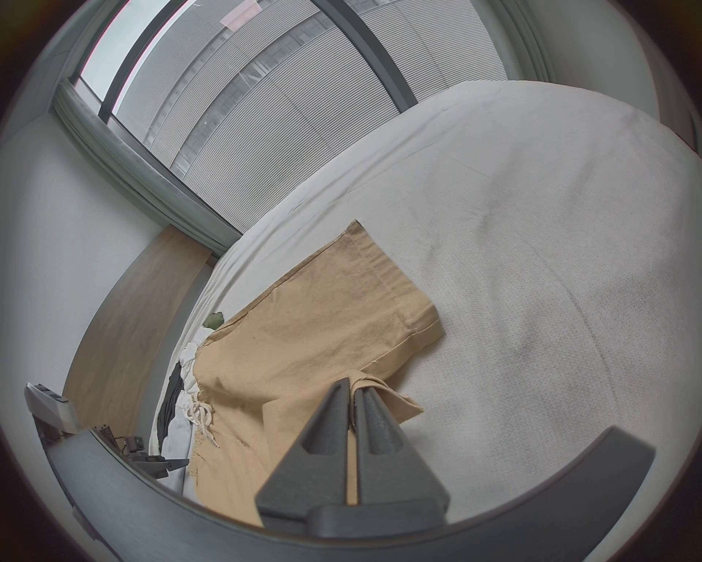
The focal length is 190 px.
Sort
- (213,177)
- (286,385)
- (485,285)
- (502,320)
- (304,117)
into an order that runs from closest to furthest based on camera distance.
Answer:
(502,320), (485,285), (286,385), (304,117), (213,177)

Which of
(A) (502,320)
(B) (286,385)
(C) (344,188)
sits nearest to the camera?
(A) (502,320)

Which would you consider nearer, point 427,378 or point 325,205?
point 427,378

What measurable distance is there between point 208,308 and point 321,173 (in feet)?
2.469

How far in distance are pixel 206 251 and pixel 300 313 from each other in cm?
139.5

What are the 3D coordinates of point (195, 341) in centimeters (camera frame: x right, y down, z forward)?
(-43.5, 16.5, 42.5)

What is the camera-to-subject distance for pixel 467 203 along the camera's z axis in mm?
185

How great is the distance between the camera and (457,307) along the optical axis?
5.26 inches

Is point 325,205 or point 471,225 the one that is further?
point 325,205

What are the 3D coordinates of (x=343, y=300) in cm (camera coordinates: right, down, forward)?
(-0.7, 2.1, 21.0)

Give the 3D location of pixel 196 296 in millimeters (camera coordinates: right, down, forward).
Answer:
(-1000, 90, 1025)

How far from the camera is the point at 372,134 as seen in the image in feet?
2.344

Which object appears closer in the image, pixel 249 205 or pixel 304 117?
pixel 304 117

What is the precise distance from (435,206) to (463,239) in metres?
0.073

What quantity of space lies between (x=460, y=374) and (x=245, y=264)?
2.211 feet

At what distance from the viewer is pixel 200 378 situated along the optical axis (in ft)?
0.787

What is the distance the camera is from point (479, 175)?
0.195 m

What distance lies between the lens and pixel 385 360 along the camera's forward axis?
0.125m

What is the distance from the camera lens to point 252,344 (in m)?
0.264

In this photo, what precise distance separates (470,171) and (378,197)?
156 mm

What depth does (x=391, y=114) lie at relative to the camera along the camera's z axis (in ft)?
2.782

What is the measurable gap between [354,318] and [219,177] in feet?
4.650

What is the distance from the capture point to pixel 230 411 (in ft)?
0.686
